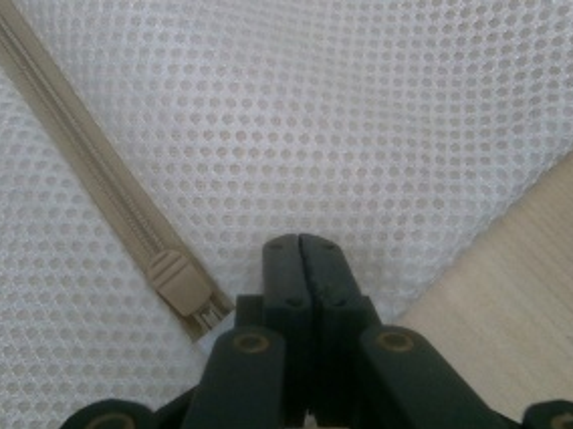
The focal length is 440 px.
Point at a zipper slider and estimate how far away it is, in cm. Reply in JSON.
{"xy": [176, 278], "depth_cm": 9.9}
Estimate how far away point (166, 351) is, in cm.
9.7
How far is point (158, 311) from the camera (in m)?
0.099
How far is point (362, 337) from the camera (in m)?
0.068
